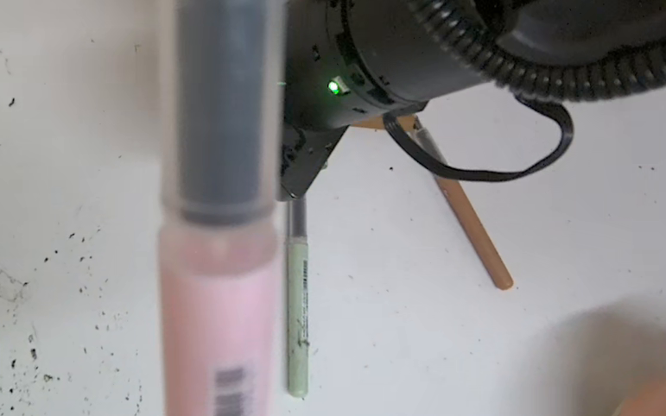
[request] Pixel (380, 119) is how far from the camera? Round it.
[reply] 25 cm
[request] From the camera's point of view, how much farther is pixel (358, 286) than pixel (75, 259)? Round it.
[reply] 7 cm
[request] What's the 3D distance pixel (380, 119) to pixel (358, 286)? Round it.
[reply] 14 cm
[request] Which of pixel (22, 92) and pixel (400, 202) is at the front, depth-wise?
[reply] pixel (22, 92)
